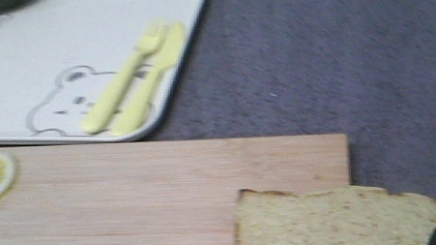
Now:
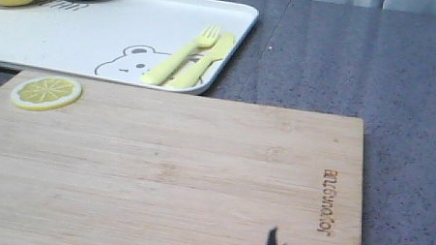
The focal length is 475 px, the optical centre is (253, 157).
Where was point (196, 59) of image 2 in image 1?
[143, 73]
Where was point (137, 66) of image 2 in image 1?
[76, 101]
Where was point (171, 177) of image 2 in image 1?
out of view
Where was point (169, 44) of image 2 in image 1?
[110, 55]
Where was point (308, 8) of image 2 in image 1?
out of view
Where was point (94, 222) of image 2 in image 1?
out of view
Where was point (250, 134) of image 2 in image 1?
[216, 192]
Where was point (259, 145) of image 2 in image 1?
[228, 208]
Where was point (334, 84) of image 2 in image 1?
[307, 73]
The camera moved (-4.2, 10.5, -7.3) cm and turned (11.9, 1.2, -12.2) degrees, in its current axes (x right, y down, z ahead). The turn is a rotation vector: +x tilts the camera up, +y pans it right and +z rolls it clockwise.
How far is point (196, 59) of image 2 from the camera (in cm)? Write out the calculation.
Match in image 1: (143, 73)
Lens distortion: small
Corrected for the turn = (143, 73) rotated by (-11.9, -1.2, 12.2) degrees = (144, 150)
Parallax in y = 150 - 59 = 91 px
Pixels from centre = 150 - 157 = -7 px
Depth = (focal length × move down - pixels from centre × move ahead) / parallax = (475 × 10.5 - (-7) × (-7.3)) / 91 = (4987.5 - 51.1) / 91 = 4936.4 / 91 = 54.2 cm
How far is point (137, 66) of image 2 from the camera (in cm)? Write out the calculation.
Match in image 1: (76, 101)
Lens distortion: small
Corrected for the turn = (76, 101) rotated by (-11.9, -1.2, 12.2) degrees = (72, 162)
Parallax in y = 162 - 66 = 96 px
Pixels from centre = 162 - 157 = 5 px
Depth = (focal length × move down - pixels from centre × move ahead) / parallax = (475 × 10.5 - 5 × (-7.3)) / 96 = (4987.5 - (-36.5)) / 96 = 5024 / 96 = 52.3 cm
